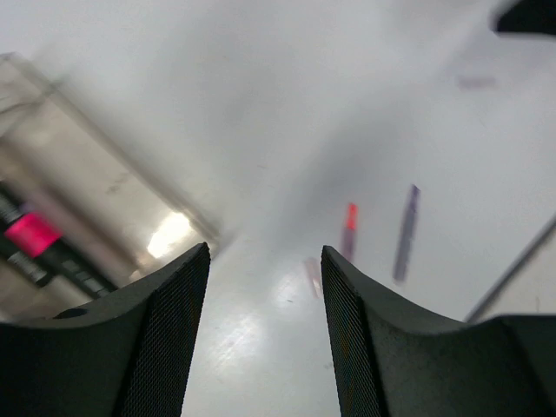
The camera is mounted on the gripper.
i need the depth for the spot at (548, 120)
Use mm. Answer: 375
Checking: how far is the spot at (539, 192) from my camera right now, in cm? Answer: 37.8
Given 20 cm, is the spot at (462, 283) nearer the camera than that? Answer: No.
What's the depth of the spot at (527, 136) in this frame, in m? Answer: 0.373
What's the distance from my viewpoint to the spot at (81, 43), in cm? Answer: 32.5
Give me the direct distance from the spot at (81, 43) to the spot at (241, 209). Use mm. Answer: 223
